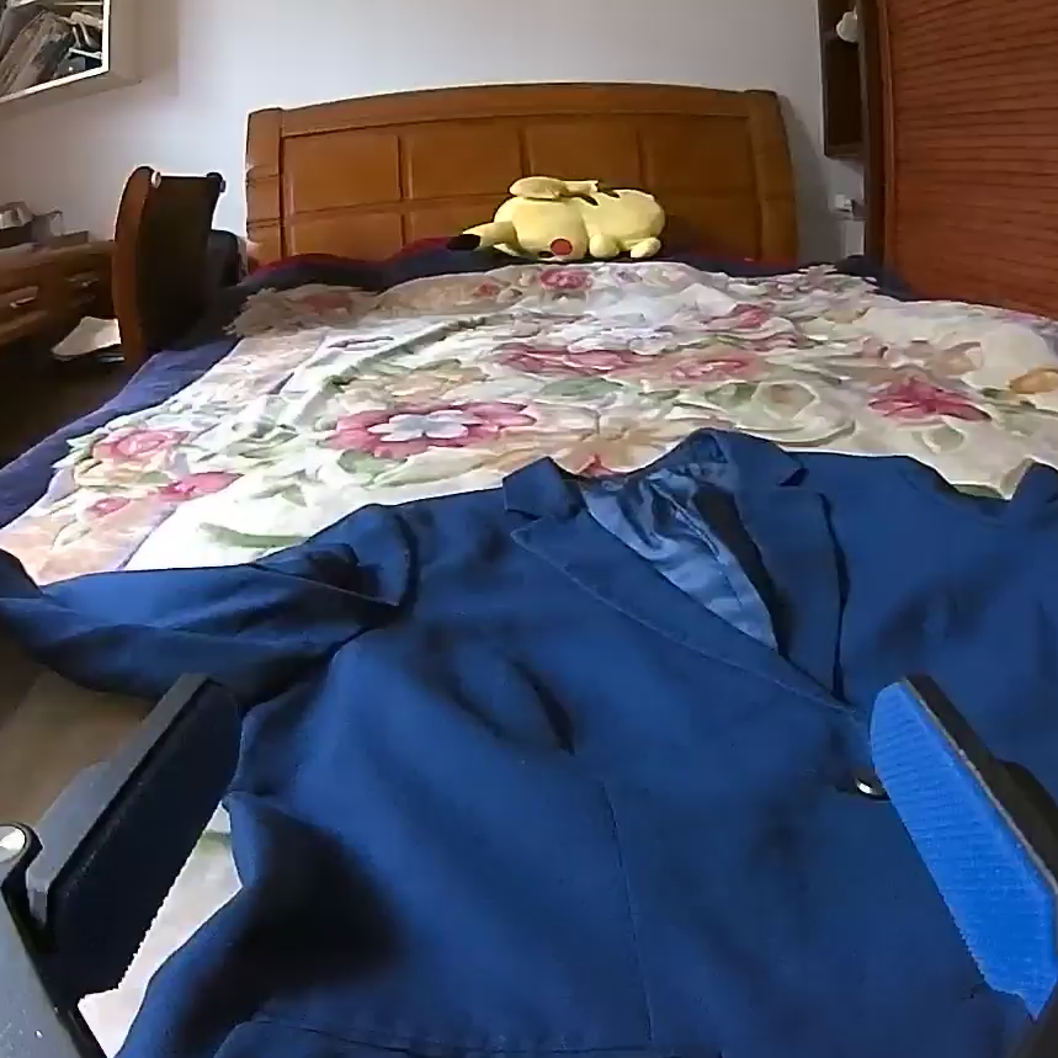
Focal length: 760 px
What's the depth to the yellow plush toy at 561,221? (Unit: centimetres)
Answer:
159.5 centimetres
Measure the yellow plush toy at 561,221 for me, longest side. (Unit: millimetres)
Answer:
370 millimetres
